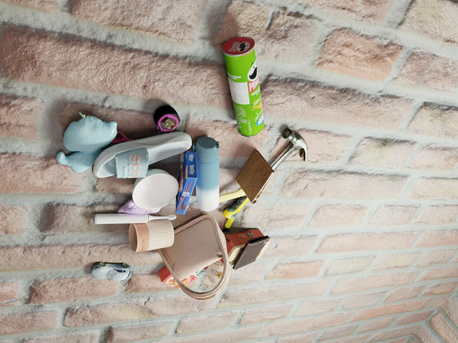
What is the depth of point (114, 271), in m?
1.27
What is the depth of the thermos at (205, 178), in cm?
114.5
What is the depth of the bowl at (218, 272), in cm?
142.6
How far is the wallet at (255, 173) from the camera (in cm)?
118.9
